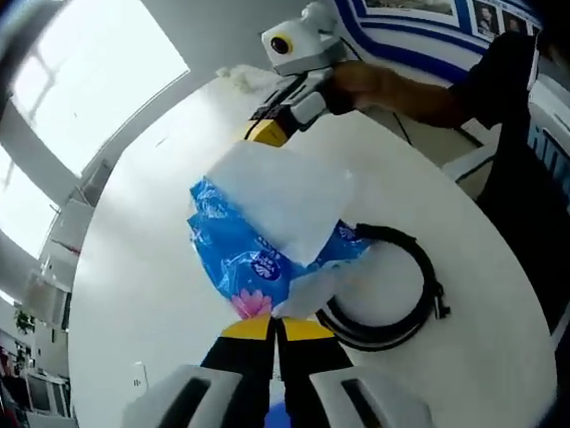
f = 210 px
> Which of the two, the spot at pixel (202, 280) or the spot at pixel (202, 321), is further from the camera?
the spot at pixel (202, 280)
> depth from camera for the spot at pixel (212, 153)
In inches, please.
approximately 19.5 inches
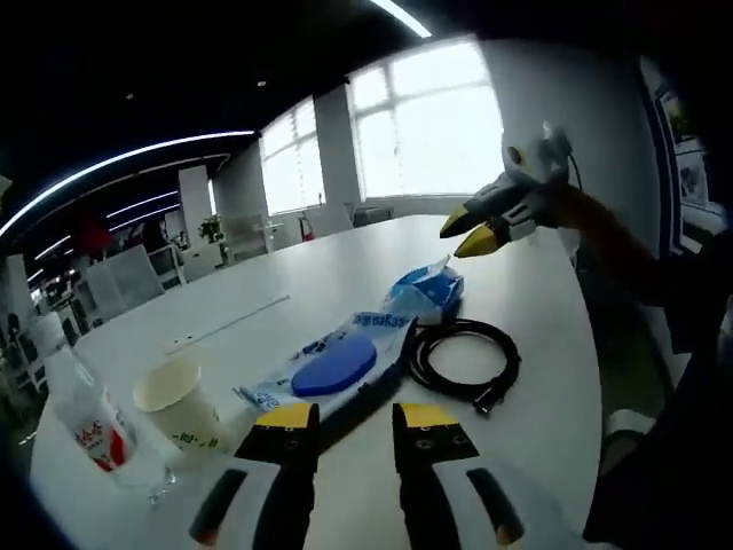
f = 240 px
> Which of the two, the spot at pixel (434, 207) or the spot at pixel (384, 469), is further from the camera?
the spot at pixel (434, 207)
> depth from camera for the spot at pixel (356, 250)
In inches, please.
approximately 33.9 inches
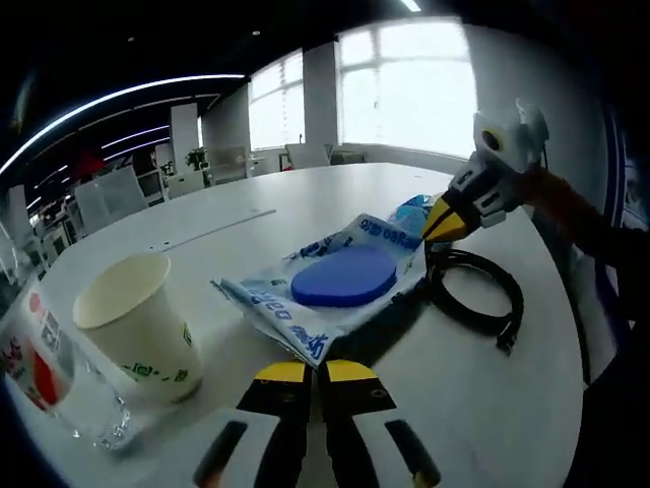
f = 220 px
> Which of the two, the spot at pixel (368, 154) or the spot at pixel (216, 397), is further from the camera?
the spot at pixel (368, 154)
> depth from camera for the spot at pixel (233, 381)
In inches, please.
approximately 4.8 inches
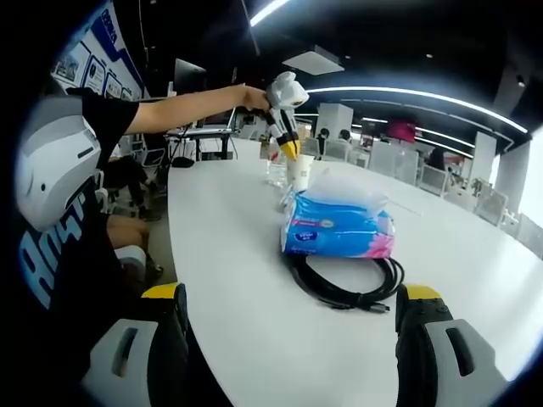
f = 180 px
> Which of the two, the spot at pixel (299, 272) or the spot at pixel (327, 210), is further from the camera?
the spot at pixel (327, 210)
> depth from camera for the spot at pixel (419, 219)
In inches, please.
approximately 15.6 inches
